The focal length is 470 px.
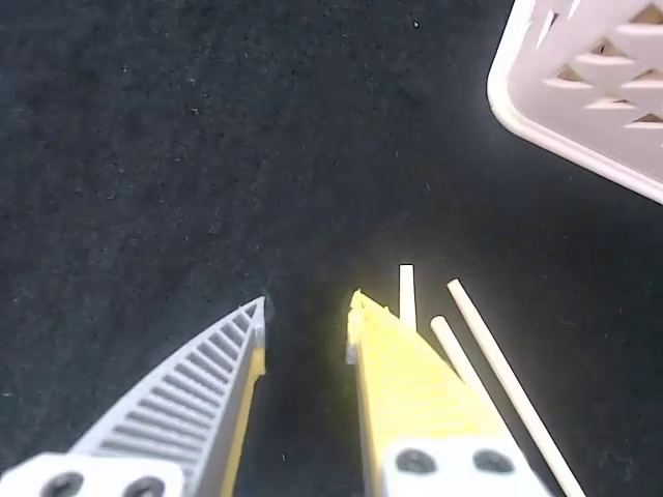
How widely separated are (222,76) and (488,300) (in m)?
0.126

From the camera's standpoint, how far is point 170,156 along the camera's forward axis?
160mm

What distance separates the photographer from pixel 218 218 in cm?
16.0

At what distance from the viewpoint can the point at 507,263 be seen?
0.177 meters

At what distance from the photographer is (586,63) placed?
5.47 inches

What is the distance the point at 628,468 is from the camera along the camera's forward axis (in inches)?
6.91

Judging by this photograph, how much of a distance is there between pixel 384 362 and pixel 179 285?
0.079 meters

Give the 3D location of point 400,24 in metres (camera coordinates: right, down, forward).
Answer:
(0.031, -0.083, 0.180)

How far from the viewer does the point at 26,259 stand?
5.87 inches

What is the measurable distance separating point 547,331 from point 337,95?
11.8 centimetres

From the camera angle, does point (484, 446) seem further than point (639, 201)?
No

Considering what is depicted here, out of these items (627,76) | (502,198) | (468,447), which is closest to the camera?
(468,447)

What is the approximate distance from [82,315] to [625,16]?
0.177 metres

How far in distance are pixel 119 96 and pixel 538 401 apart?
18.3cm

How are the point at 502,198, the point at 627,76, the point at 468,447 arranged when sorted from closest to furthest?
the point at 468,447 → the point at 627,76 → the point at 502,198

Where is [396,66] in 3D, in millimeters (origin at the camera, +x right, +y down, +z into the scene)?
(29, -66, 178)

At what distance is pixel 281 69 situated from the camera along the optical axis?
17.1 cm

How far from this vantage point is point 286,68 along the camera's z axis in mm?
171

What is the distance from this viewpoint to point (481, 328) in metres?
0.172

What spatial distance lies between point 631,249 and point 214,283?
16.3 cm

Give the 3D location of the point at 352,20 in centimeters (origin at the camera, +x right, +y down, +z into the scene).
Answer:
(1.2, -8.3, 17.8)

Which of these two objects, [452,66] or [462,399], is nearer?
[462,399]

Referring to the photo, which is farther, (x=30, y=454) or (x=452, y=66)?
(x=452, y=66)
